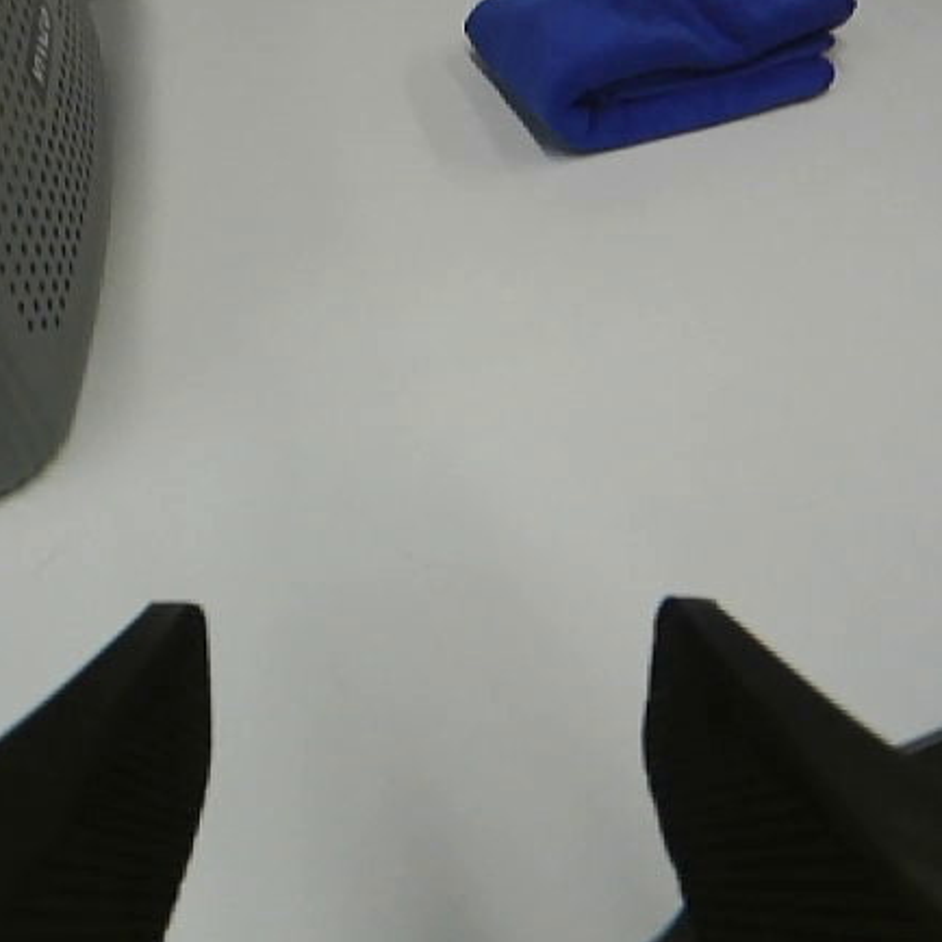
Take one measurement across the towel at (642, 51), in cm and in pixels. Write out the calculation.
Physical span ≈ 18.1 cm
Endpoints: (497, 83), (853, 6)
Span in the image = √((853 − 497)² + (83 − 6)²) = 364 px
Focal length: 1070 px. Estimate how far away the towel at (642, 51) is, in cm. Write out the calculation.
Depth = focal length × physical span / span in the image = 1070 × 18.1 / 364 = 53.2 cm
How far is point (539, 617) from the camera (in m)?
0.393
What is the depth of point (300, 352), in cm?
47.7
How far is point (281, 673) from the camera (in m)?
0.386
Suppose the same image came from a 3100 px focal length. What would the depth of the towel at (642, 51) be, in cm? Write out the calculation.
Depth = focal length × physical span / span in the image = 3100 × 18.1 / 364 = 154.1 cm
